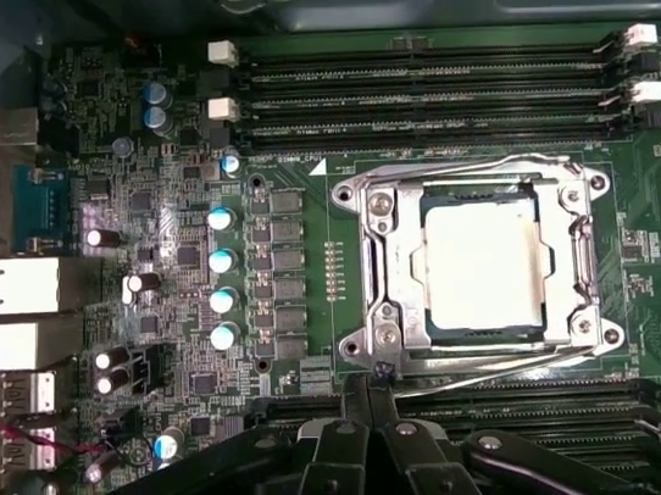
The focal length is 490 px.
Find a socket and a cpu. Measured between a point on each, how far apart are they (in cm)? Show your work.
Socket: at (376, 276), depth ≈ 17.4 cm
Cpu: at (483, 271), depth ≈ 17.0 cm
Difference across the image ≈ 3.7 cm
Depth difference = 17.4 - 17.0 = 0.4 cm
Total distance = sqrt(difference across the image^2 + depth difference^2) = sqrt(3.7^2 + 0.4^2) = 3.7 cm
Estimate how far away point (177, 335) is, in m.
0.18
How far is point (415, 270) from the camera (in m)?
0.17
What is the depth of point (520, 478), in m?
0.10
